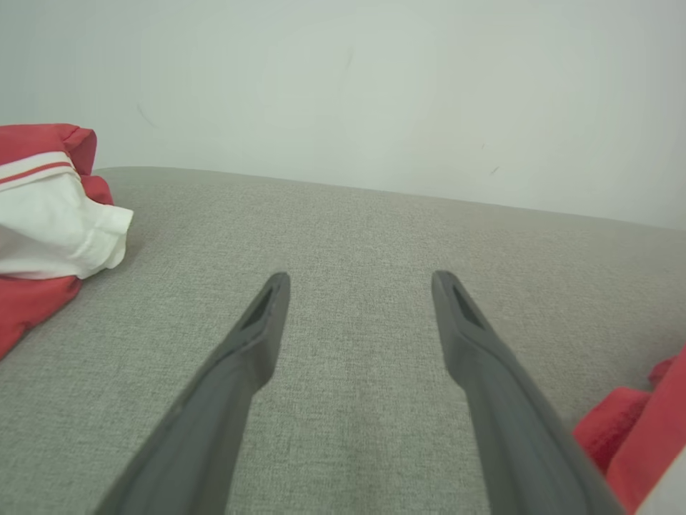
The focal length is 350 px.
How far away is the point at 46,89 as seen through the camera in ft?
1.78

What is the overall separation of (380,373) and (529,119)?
1.755ft

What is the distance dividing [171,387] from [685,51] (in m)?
0.79

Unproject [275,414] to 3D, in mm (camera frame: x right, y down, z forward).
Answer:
(-36, 82, 175)

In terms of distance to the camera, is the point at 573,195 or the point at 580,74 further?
the point at 573,195

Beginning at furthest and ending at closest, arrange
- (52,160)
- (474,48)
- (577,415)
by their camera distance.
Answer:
(474,48) → (52,160) → (577,415)

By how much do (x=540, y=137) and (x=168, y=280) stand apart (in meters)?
0.59

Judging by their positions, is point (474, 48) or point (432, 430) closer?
point (432, 430)

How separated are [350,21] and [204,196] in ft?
1.09

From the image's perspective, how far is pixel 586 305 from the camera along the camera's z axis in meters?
0.27

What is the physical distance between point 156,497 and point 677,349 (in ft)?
1.09

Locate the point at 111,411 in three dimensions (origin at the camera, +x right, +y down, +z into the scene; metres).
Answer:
(-0.118, 0.078, 0.171)

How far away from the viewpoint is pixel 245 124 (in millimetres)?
566

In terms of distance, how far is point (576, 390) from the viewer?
20.0 cm

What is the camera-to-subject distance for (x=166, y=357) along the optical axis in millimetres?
197

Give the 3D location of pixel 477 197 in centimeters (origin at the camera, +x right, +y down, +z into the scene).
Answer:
(24.1, -10.9, 61.7)

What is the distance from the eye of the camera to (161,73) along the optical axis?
0.53 m

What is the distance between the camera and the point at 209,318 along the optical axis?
0.730 feet

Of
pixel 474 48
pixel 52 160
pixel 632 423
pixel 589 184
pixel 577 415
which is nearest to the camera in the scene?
pixel 632 423

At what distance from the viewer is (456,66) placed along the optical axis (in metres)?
0.52

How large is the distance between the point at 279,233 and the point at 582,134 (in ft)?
1.80

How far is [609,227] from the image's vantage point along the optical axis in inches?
16.48

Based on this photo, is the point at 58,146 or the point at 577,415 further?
the point at 58,146
